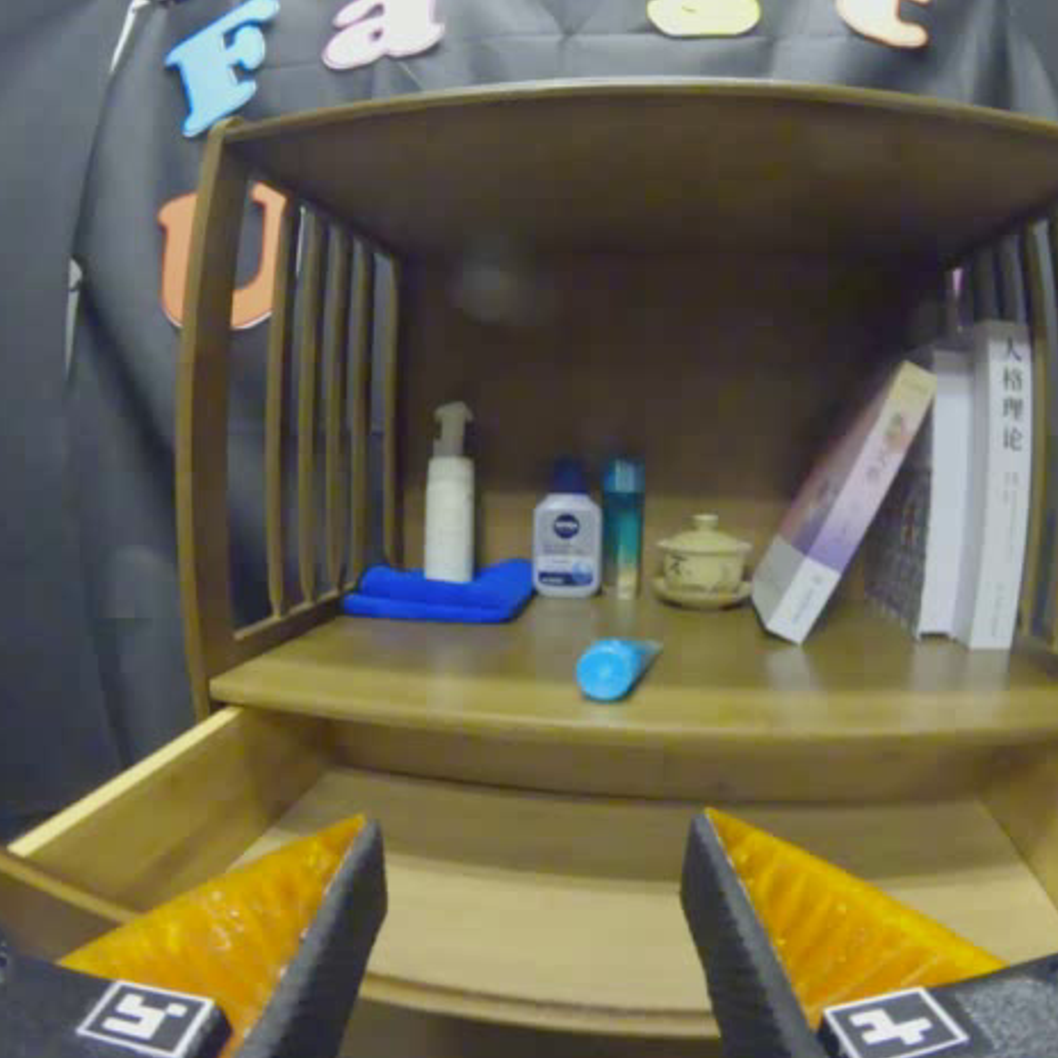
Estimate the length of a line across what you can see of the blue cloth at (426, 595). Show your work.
Real size ≈ 15.2 cm
Opposite edges: (345, 599), (529, 590)
Apparent size = √((529 - 345)² + (599 - 590)²) = 184 px
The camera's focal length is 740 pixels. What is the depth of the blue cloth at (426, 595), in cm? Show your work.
Distance = focal length × real size / apparent size = 740 × 15.2 / 184 = 61.1 cm
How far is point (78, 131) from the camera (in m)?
0.87
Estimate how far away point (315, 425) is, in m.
0.51
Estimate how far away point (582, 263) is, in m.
0.65
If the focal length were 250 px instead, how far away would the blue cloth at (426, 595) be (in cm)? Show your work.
Distance = focal length × real size / apparent size = 250 × 15.2 / 184 = 20.7 cm
